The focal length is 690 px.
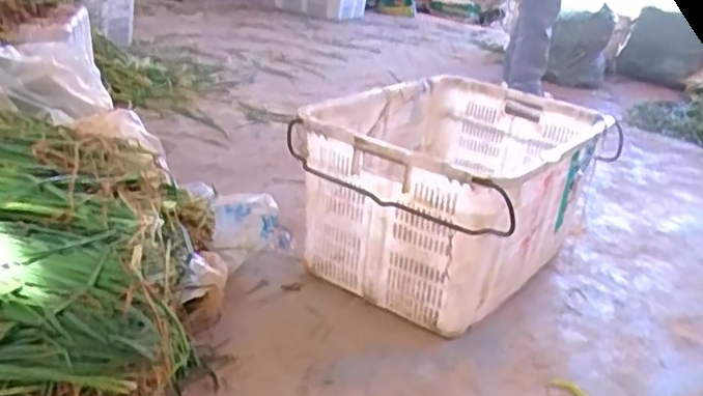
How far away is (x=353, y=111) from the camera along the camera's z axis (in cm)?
156.7

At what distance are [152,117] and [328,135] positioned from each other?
112.1 cm

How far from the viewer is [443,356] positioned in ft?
4.157

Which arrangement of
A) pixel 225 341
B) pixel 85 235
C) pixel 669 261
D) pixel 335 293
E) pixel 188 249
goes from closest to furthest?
pixel 85 235, pixel 188 249, pixel 225 341, pixel 335 293, pixel 669 261

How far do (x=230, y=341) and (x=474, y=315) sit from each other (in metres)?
0.466

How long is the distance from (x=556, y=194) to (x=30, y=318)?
1.065 m

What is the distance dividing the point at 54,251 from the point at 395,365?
0.640 m

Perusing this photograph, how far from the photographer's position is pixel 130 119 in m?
1.440

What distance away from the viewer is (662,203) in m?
2.227

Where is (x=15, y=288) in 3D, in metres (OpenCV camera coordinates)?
(-0.384, 0.103, 0.783)

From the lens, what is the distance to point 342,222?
55.59 inches

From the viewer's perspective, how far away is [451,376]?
47.70 inches

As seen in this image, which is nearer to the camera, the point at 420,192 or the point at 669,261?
the point at 420,192

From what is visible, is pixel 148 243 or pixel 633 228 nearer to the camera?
pixel 148 243

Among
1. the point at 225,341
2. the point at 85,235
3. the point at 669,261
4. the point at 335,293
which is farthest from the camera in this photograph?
the point at 669,261

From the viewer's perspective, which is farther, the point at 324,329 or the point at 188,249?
the point at 324,329

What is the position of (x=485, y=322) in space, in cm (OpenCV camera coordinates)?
(26.8, 24.9, 136.9)

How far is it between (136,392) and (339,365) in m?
0.431

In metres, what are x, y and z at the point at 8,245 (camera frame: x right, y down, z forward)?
(-0.403, 0.055, 0.808)

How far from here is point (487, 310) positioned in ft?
4.546

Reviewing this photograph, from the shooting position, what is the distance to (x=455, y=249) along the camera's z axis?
4.026 feet

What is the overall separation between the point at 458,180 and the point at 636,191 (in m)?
1.352

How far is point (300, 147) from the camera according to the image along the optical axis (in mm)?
1418
